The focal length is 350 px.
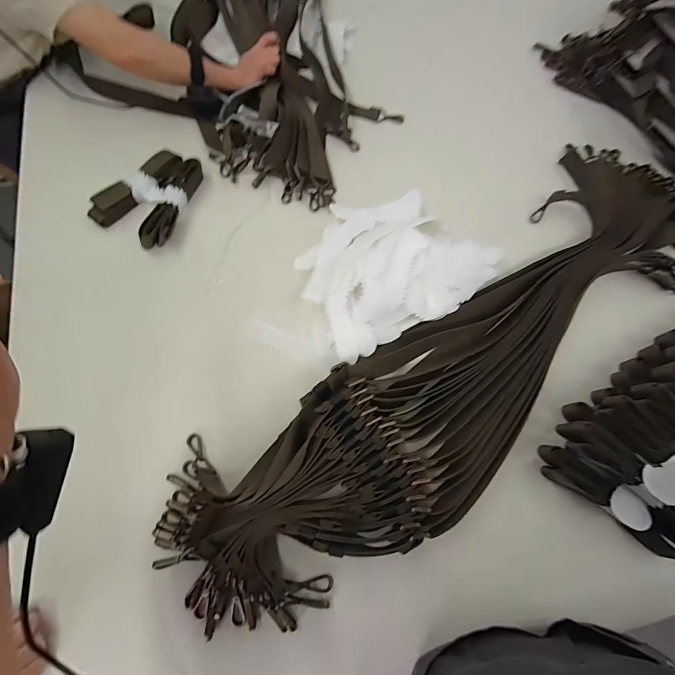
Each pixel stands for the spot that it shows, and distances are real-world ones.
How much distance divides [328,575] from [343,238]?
1.698 ft

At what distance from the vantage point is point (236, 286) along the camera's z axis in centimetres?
60.0

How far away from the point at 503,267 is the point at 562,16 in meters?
1.435

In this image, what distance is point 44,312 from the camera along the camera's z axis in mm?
552

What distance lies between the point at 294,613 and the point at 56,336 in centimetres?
50.8

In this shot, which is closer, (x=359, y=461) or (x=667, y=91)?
(x=359, y=461)

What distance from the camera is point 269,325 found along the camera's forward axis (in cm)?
57.4

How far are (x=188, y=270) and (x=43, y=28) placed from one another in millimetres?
534

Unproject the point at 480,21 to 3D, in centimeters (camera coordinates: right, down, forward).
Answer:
(37.9, -83.5, 92.2)

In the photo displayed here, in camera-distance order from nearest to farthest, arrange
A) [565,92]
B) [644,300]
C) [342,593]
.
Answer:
[342,593], [644,300], [565,92]

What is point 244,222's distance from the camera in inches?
26.00

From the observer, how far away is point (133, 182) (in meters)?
0.642

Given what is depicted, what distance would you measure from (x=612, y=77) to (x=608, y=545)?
0.977 meters

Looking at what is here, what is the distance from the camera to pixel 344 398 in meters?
0.463

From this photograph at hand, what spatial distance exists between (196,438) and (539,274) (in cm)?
60.4

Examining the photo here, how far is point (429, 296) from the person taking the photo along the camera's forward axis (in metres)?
0.593

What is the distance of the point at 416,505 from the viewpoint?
45.1cm

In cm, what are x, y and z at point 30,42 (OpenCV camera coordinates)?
(-62.0, -59.6, 70.5)

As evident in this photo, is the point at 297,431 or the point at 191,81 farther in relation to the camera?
the point at 191,81

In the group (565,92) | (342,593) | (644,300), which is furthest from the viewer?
(565,92)

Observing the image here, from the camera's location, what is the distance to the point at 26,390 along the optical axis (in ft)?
1.476

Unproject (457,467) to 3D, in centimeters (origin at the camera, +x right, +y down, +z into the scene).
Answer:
(16.8, 18.3, 48.8)

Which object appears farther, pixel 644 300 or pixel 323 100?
pixel 323 100
